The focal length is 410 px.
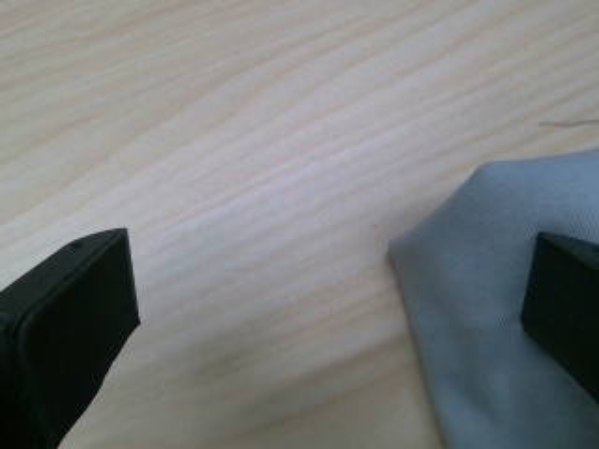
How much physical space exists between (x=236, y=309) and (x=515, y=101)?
128 mm

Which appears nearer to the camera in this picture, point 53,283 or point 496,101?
point 53,283

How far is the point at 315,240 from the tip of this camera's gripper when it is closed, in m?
0.021

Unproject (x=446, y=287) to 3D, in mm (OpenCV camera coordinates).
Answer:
(39, 17, 108)

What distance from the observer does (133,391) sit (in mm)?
117

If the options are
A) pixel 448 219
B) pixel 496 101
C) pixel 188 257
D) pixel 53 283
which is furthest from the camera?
pixel 496 101

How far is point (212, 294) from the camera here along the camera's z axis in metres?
0.128

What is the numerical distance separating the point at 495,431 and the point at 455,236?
4.6cm

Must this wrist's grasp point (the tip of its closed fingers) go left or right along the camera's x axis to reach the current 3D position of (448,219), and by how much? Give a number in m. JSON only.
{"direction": "right", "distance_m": 0.031}

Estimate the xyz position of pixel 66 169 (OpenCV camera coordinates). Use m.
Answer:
(-0.084, -0.020, 0.144)

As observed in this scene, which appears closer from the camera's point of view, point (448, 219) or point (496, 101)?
point (448, 219)

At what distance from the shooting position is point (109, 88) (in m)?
0.158

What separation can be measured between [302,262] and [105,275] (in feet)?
0.218

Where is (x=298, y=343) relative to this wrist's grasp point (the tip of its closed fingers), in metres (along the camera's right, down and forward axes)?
(-0.008, 0.028, 0.008)

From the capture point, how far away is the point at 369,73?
0.161 metres

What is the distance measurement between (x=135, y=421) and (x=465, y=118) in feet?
0.490

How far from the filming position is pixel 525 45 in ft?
0.545

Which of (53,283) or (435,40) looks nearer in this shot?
(53,283)

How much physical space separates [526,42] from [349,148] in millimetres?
91

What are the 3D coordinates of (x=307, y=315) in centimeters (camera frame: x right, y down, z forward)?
(0.3, 2.8, 12.5)

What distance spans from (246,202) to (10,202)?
83 millimetres

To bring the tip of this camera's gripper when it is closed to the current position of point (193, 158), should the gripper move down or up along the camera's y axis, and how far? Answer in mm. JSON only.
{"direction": "up", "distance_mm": 32}

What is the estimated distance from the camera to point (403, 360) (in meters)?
0.120

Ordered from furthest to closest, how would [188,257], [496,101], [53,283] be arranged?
1. [496,101]
2. [188,257]
3. [53,283]

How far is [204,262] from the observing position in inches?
5.17

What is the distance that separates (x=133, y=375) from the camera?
118 millimetres

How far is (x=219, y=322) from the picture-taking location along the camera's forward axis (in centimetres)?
12.4
